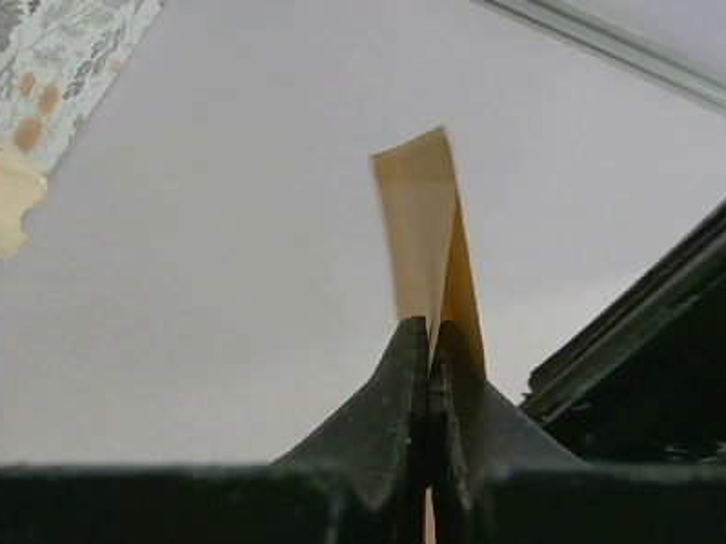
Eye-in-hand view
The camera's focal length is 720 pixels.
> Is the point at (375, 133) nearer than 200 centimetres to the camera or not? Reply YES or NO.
YES
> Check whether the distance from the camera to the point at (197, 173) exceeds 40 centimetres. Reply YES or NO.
YES
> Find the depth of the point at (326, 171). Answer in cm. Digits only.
76
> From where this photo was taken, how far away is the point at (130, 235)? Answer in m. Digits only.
0.74
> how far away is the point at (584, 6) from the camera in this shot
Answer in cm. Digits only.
78
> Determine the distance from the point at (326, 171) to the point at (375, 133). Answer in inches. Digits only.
3
